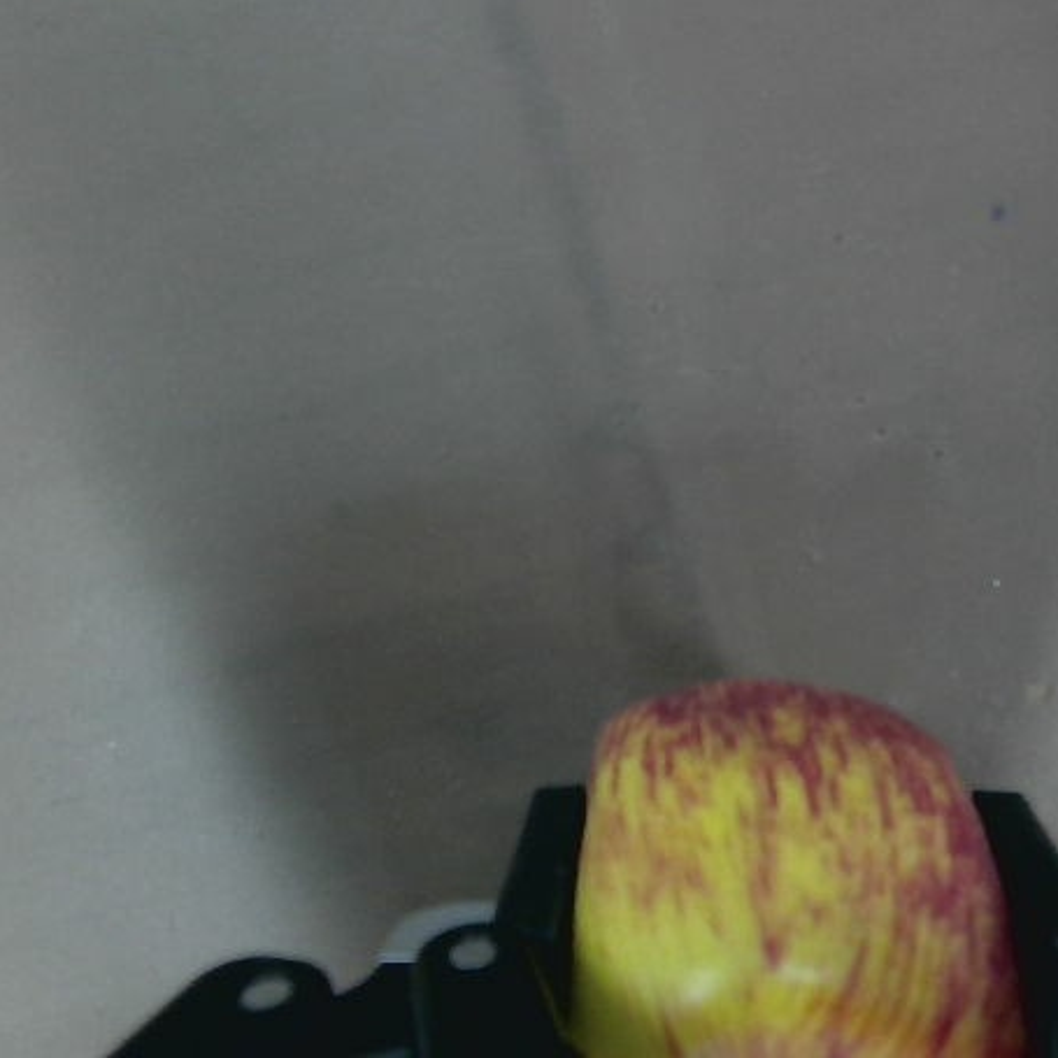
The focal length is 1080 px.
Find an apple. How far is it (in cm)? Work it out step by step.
Pixel: (791, 889)
Edge pixels: (580, 869), (994, 869)
Size in the image = 994 - 580 = 414 px
True size ≈ 4.7 cm
Distance from the camera = focal length * true size / size in the image = 1080 * 4.7 / 414 = 12.3 cm
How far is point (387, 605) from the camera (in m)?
0.17
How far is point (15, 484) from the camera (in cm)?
16.8
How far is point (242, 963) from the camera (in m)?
0.11
